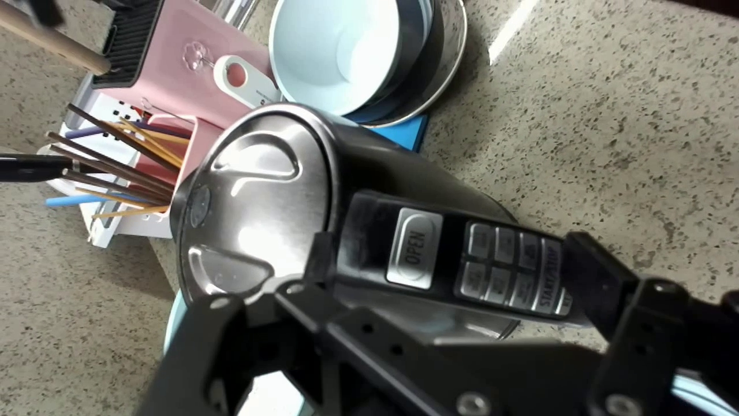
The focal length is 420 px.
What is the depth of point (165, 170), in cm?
42.8
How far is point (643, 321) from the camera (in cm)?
9.5
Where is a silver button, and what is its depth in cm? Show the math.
Pixel: (414, 250)
Opposite edges: (407, 285), (422, 210)
Size in pixels = sqrt((422 - 407)**2 + (285 - 210)**2) = 76 px
True size ~ 2.9 cm
Distance from the camera = focal length * true size / size in pixels = 420 * 2.9 / 76 = 16.0 cm
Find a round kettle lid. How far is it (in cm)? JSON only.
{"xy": [255, 212], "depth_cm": 19.4}
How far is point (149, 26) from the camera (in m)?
0.352
